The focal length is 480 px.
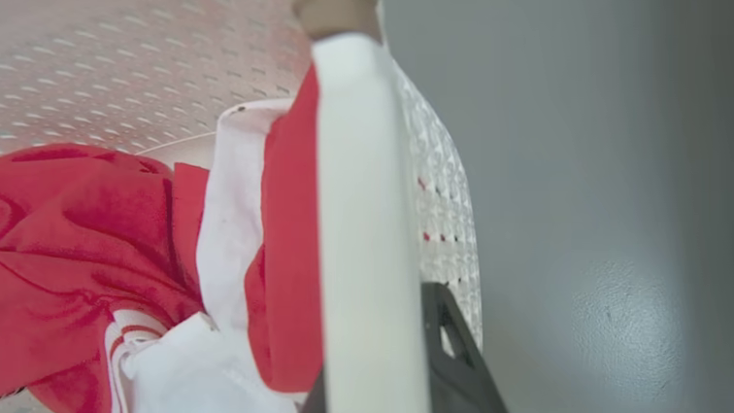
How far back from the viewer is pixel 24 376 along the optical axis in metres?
0.199

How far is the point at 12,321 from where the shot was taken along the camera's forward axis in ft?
0.659

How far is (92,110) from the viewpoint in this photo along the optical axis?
225mm

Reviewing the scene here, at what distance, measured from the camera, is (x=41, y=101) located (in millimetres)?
218

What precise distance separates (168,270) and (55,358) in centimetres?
5.9

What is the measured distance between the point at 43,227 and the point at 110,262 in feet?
0.103

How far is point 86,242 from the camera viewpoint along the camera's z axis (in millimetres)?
204

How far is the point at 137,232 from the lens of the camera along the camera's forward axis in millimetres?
216

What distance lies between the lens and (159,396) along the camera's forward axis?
0.185 metres

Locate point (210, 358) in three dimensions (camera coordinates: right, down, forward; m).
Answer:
(-0.061, 0.059, 0.181)

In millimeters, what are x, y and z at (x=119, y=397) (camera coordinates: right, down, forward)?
(-101, 78, 188)

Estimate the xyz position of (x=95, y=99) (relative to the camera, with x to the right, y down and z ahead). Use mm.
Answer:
(-121, -47, 221)

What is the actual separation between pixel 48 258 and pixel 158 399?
0.077m

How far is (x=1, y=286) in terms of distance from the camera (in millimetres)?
201

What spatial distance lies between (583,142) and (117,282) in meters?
0.233

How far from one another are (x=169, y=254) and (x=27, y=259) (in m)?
0.056

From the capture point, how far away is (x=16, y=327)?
0.659 ft
